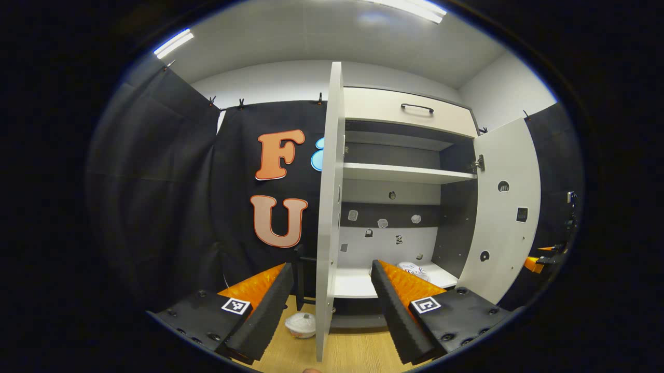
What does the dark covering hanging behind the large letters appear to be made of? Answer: Black fabric
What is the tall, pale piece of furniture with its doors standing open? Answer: A cabinet
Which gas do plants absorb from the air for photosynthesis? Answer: Carbon dioxide
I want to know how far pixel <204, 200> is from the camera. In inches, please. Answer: Looking through the camera, pixel <204, 200> is about 30.4 inches away.
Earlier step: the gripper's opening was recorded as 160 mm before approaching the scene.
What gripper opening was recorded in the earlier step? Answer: 160 mm
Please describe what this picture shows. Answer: A fisheye view shows a gripper with orange and black fingers in front of an open white cabinet with shelves, beside dark curtains decorated with large colourful characters.
